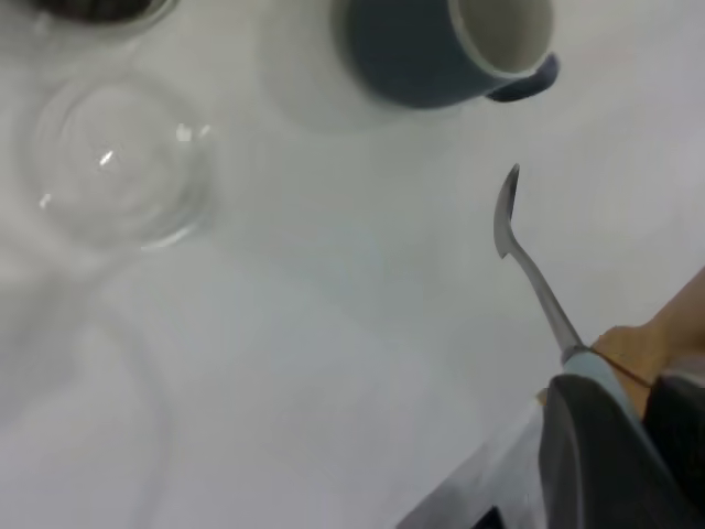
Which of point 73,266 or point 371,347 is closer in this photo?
point 73,266

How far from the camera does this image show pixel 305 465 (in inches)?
15.66

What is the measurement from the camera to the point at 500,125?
0.482m

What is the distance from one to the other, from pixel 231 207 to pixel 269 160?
1.40 inches

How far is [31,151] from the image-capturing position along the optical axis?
30.8 centimetres

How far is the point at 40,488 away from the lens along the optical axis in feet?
1.031

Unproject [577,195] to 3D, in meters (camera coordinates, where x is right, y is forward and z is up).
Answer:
(0.172, 0.535, 0.061)

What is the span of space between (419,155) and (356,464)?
0.658ft

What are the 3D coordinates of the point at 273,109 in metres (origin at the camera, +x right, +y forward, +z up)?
(-0.048, 0.377, 0.091)

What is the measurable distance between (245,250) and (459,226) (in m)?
0.162

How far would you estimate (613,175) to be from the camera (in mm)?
560

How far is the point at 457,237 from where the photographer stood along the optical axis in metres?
0.462

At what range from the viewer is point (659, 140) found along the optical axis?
597mm

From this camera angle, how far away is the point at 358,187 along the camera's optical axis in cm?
41.3

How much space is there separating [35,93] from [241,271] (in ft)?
0.427

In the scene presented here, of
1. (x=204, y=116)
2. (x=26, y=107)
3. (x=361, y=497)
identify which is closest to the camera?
(x=26, y=107)

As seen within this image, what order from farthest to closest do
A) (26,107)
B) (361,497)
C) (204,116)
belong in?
(361,497), (204,116), (26,107)

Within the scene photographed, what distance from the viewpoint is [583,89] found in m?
0.533

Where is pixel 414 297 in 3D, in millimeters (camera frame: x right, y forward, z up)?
(36, 441, -16)

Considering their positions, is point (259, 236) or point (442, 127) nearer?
point (259, 236)

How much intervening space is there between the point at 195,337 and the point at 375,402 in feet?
0.421

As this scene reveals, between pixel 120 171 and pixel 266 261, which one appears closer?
pixel 120 171

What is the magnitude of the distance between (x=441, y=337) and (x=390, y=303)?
1.99 inches
